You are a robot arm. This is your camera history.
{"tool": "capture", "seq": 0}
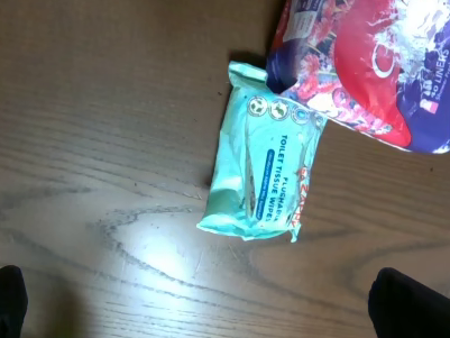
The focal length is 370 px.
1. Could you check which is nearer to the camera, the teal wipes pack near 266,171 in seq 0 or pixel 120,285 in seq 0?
The teal wipes pack near 266,171 in seq 0.
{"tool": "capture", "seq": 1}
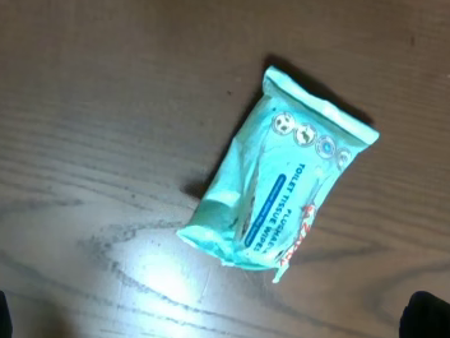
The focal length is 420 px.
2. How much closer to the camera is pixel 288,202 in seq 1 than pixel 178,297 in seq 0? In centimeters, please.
6.2 cm.
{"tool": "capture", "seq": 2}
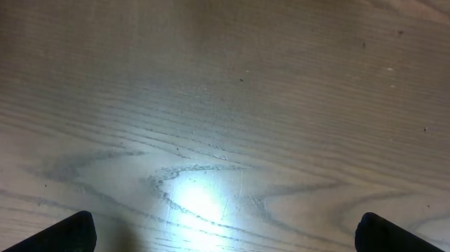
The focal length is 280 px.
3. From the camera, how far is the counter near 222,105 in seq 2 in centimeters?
27.4 cm.
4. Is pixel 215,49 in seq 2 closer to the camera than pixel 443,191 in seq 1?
Yes.
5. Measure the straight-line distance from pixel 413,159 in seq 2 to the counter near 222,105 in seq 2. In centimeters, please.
22.1 cm.
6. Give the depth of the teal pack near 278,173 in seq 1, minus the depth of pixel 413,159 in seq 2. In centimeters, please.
-5.3 cm.
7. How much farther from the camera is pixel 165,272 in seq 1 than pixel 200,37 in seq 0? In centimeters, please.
4.1 cm.
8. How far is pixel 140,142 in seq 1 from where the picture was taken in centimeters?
27.1 cm.
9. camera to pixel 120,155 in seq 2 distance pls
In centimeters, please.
28.0 cm.
